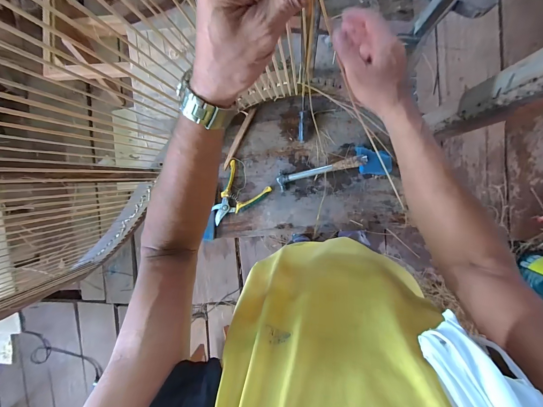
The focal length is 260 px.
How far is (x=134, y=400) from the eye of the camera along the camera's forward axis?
0.201 metres

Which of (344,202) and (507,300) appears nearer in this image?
(507,300)

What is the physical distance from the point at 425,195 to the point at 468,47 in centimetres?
140.4

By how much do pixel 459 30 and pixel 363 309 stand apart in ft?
5.210

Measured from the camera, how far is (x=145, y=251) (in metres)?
0.325

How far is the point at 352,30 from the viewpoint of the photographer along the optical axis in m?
0.368

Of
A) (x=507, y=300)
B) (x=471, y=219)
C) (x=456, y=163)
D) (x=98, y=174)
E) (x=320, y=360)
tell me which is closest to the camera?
(x=320, y=360)

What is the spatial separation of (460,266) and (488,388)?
0.190m

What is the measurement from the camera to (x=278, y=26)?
196 millimetres

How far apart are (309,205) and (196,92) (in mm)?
524

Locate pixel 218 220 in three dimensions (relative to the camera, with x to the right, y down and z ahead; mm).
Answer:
(-151, 47, 731)

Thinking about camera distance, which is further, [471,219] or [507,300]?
[471,219]

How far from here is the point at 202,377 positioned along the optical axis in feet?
0.735

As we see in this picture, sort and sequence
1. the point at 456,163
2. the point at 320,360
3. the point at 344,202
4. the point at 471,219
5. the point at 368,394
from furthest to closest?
the point at 456,163, the point at 344,202, the point at 471,219, the point at 320,360, the point at 368,394

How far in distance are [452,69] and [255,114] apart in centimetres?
117.3

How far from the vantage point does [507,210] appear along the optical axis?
1.245 meters

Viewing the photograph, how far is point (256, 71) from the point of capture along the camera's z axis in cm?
21.6

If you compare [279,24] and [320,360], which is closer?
[279,24]

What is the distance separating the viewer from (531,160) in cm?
122.0

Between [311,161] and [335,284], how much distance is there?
41.2 cm

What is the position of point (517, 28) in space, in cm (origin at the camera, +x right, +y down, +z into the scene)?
(118.9, -84.6, 123.5)

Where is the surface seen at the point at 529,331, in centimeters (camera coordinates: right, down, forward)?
(22.4, 11.1, 22.2)

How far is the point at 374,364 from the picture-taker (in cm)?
21.9
